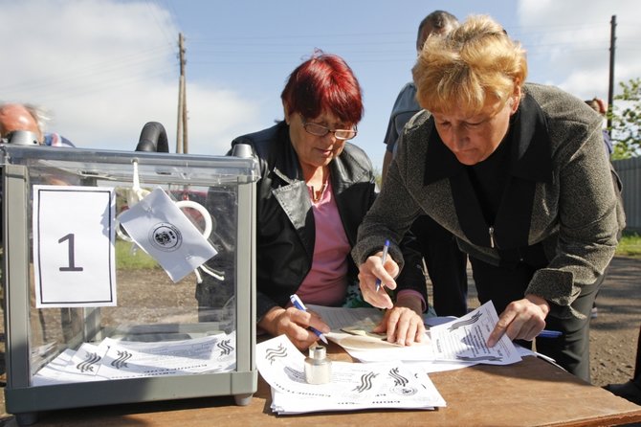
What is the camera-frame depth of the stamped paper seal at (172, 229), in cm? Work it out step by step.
Opposite edges: (136, 202), (197, 269)
Real span across the view: about 17.5 cm
Span in pixels = sqrt((197 - 136)^2 + (269 - 202)^2) = 91 px
Focal length: about 500 px
Depth = focal length * real span / span in pixels = 500 * 17.5 / 91 = 96.2 cm
